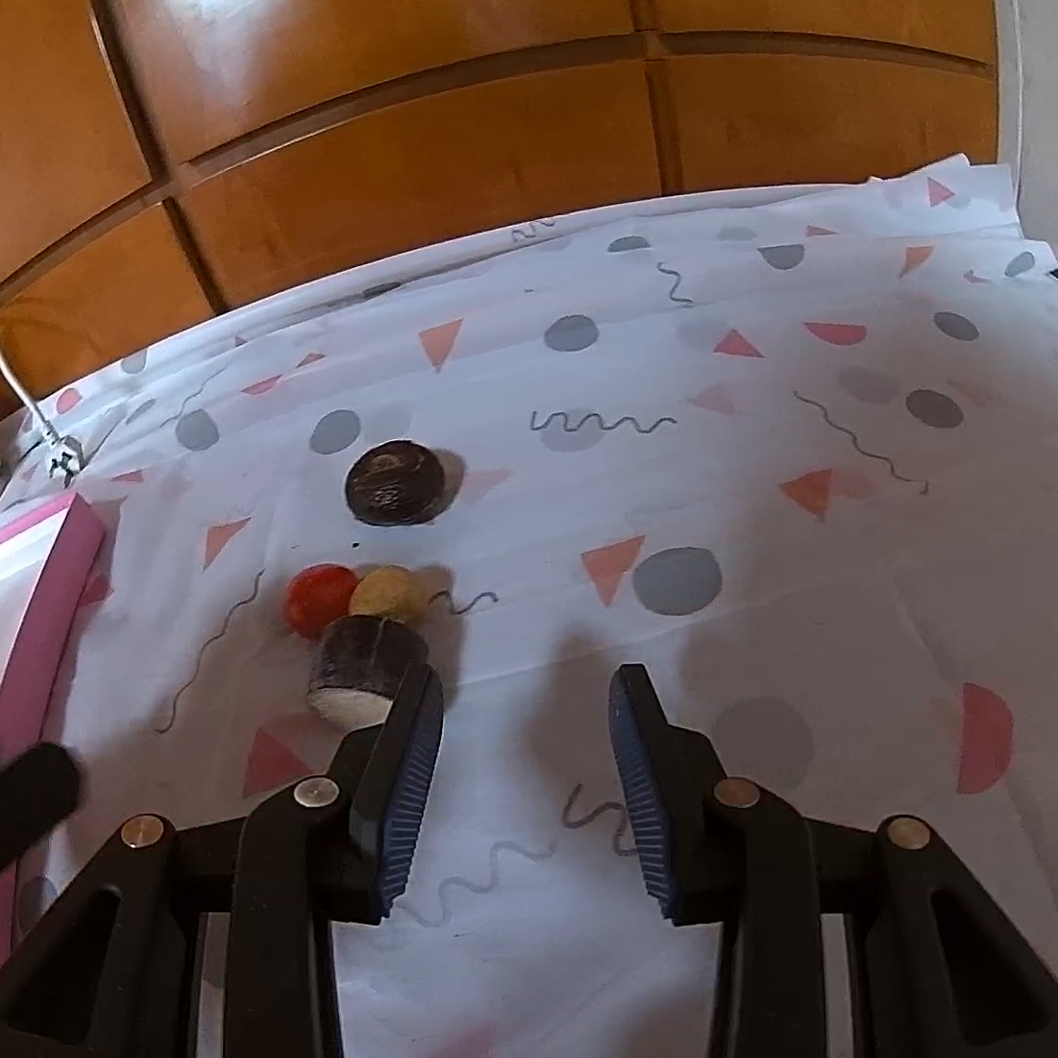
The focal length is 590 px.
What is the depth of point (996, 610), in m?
0.153
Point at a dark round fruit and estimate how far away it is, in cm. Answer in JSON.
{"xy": [399, 481], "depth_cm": 23.6}
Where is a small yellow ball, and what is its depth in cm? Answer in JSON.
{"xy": [394, 594], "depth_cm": 19.7}
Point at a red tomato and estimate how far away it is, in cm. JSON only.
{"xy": [322, 599], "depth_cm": 20.0}
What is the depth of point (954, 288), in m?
0.297
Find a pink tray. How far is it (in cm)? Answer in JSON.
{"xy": [48, 621], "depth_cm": 21.5}
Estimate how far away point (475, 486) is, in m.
0.255
